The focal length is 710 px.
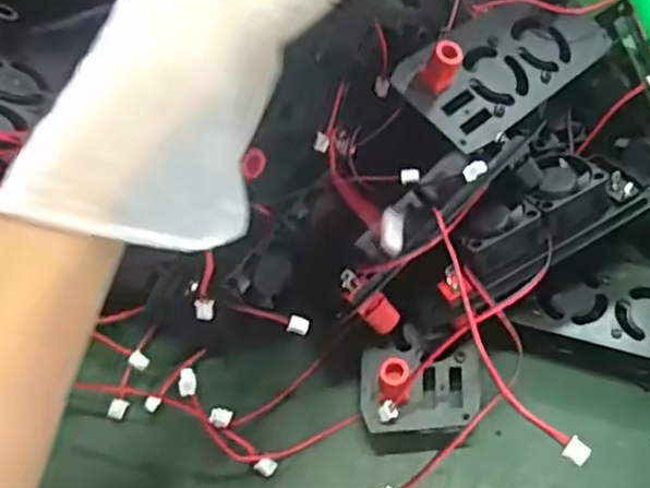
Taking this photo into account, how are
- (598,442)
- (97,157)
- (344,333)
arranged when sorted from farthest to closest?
(344,333), (598,442), (97,157)

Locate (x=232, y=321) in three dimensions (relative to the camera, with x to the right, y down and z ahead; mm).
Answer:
(-45, 40, 386)

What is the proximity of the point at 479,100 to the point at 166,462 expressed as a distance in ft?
0.758

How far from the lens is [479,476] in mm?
333

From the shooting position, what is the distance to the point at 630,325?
0.340 meters

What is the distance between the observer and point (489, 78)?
354mm

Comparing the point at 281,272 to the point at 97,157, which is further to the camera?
the point at 281,272

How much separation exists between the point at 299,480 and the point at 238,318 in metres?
0.091

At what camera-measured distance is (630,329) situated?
33.9 centimetres

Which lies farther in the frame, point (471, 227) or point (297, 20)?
point (471, 227)

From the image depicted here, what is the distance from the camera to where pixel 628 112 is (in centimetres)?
36.9

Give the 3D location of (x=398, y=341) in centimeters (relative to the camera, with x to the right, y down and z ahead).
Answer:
(3.8, 4.9, 35.7)

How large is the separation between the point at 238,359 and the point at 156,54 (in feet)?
0.644

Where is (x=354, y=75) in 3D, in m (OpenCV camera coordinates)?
(0.017, -0.085, 0.361)

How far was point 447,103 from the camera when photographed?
13.44 inches

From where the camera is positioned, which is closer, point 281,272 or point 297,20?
point 297,20

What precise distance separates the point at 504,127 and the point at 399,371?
13.0 centimetres

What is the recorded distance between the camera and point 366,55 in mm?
359

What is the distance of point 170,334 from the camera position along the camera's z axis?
0.396 m

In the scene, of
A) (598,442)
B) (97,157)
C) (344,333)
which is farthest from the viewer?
(344,333)

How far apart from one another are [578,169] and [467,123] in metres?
0.067

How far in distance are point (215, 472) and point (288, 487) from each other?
37 mm

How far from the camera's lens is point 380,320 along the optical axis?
1.119 ft
